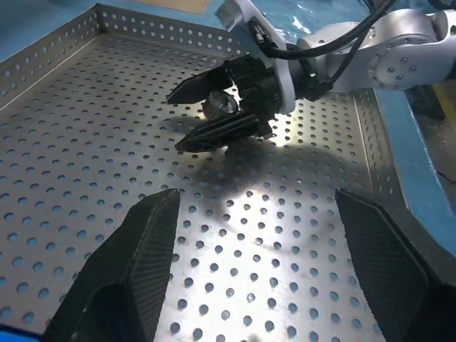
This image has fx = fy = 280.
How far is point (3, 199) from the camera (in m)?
0.221
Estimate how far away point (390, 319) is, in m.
0.068
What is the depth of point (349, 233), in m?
0.093
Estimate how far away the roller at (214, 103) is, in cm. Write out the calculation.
Physical size ≈ 3.5 cm
Endpoints: (202, 107), (234, 99)
Size in the image = sqrt((234 - 202)^2 + (107 - 99)^2) = 33 px
Distance = focal length * physical size / size in the image = 280 * 3.5 / 33 = 29.7 cm
